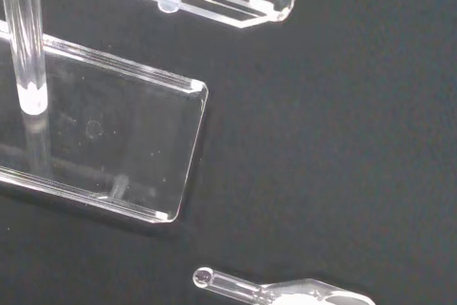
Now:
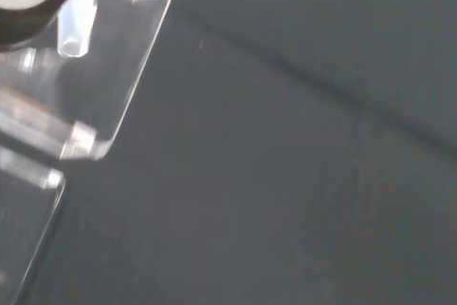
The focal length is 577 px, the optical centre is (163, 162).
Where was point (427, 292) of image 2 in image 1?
out of view
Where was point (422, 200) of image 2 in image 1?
out of view
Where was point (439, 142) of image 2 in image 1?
out of view
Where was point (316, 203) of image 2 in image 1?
out of view
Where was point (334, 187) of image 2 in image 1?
out of view
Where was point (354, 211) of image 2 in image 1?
out of view
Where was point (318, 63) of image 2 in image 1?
out of view
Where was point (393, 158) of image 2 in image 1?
out of view
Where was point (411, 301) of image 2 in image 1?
out of view
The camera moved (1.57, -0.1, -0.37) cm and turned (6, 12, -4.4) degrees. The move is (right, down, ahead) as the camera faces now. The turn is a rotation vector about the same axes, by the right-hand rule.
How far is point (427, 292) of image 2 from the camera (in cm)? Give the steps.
Same point in image 1: out of view, so can't triangulate
Depth ~ 45.0 cm
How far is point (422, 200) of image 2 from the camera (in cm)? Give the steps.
Same point in image 1: out of view, so can't triangulate
Depth ~ 49.2 cm
